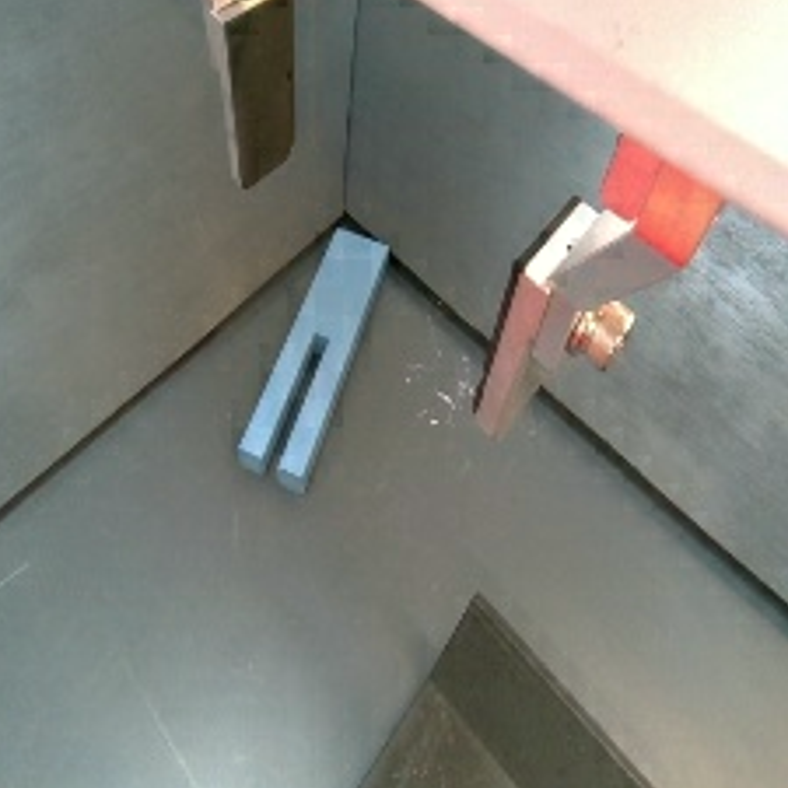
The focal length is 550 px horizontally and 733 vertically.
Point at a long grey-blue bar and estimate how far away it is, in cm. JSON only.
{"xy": [337, 295], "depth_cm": 36.2}
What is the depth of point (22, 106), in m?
0.30
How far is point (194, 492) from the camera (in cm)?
31.3
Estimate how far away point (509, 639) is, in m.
0.24
